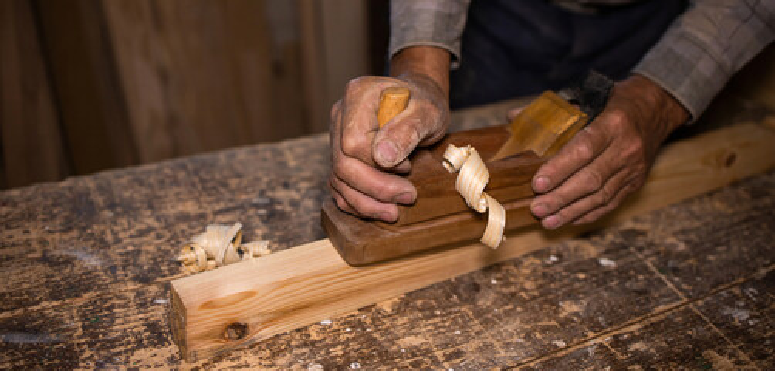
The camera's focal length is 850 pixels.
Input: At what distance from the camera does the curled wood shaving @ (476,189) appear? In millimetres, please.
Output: It's about 602 millimetres away.
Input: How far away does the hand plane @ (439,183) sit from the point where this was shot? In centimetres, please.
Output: 60.9 centimetres from the camera.
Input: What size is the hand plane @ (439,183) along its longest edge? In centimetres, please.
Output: I'd say 23.8 centimetres.
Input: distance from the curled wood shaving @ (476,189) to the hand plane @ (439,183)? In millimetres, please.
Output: About 27 millimetres apart.
